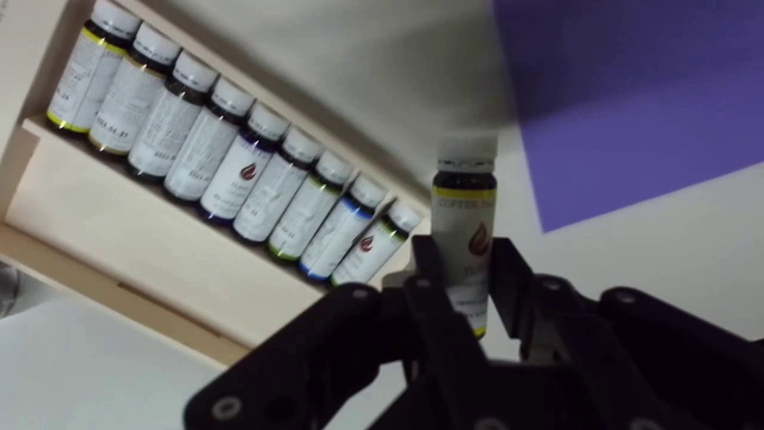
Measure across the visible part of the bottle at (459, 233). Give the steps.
Physical size ≈ 2.3 cm
Edge pixels: (430, 232), (492, 235)
Apparent size = √((492 - 430)² + (235 - 232)²) = 62 px
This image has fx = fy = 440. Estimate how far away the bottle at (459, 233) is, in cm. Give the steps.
Distance from the camera = focal length · physical size / apparent size = 440 · 2.3 / 62 = 16.3 cm
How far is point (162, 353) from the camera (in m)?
0.336
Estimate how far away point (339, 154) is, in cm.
26.8
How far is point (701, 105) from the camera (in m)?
0.284
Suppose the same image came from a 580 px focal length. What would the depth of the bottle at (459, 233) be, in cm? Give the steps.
Distance from the camera = focal length · physical size / apparent size = 580 · 2.3 / 62 = 21.5 cm
